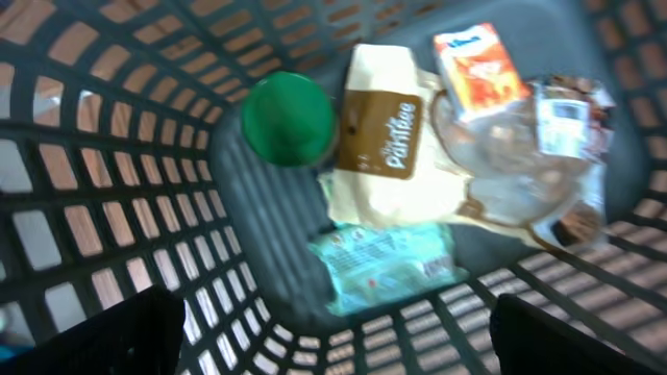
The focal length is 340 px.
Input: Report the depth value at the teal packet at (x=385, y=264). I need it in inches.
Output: 12 inches
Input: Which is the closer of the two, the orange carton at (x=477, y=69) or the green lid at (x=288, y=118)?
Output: The green lid
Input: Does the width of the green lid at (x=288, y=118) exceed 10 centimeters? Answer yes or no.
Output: No
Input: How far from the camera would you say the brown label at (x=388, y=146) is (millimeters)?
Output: 273 millimeters
